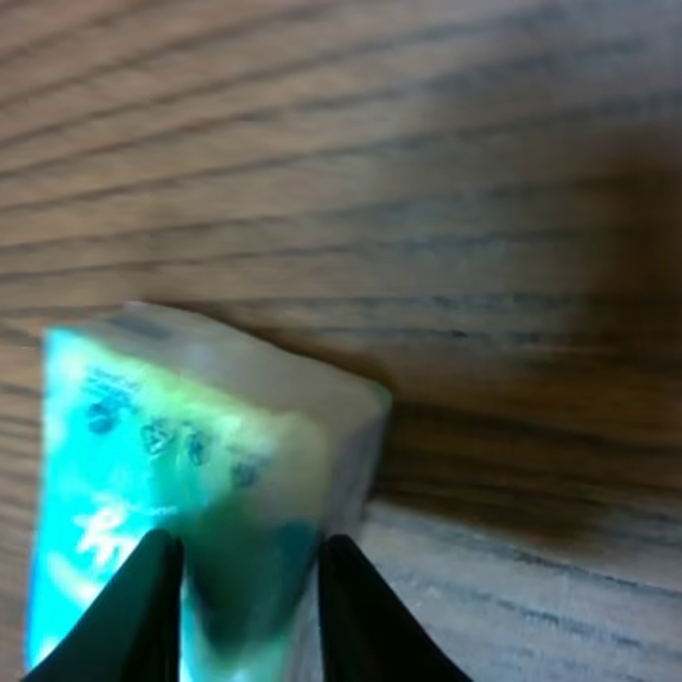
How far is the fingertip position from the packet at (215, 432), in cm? roughly 2.5 cm
